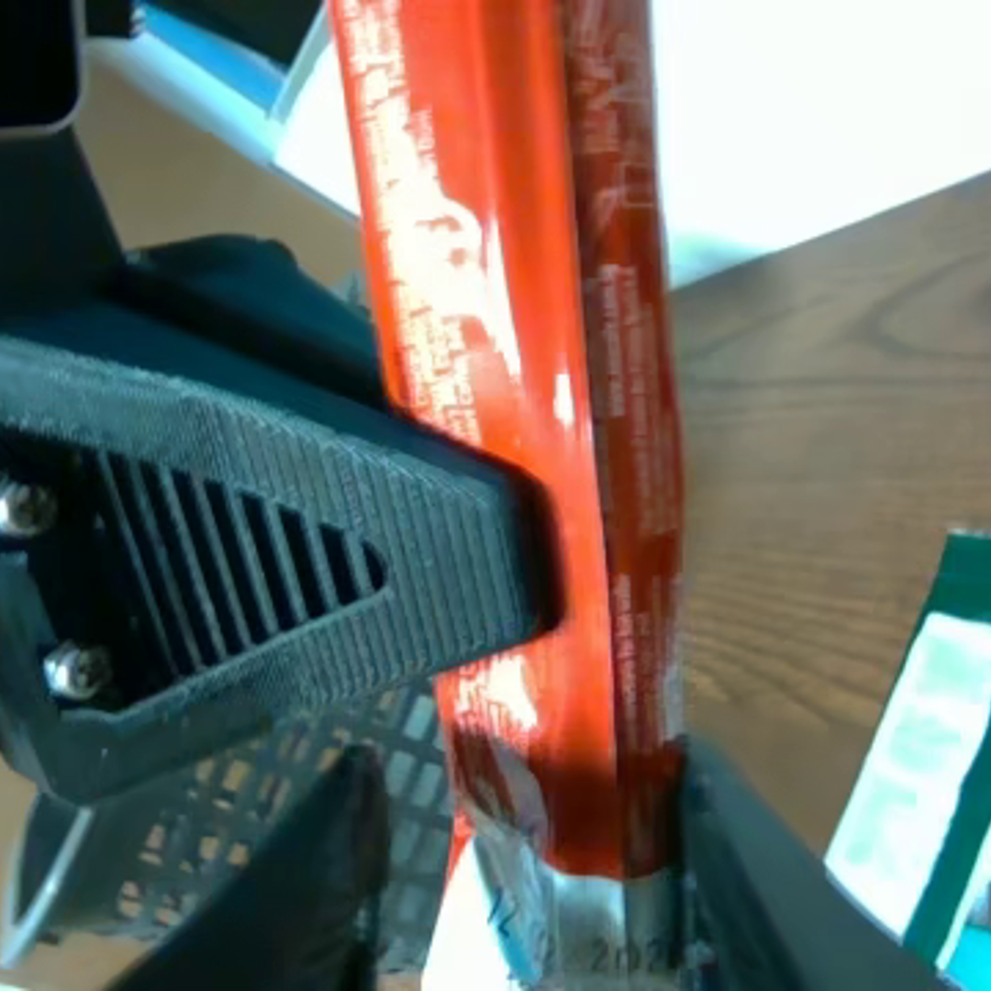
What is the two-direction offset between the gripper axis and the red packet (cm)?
left by 0.1 centimeters, up by 7.1 centimeters

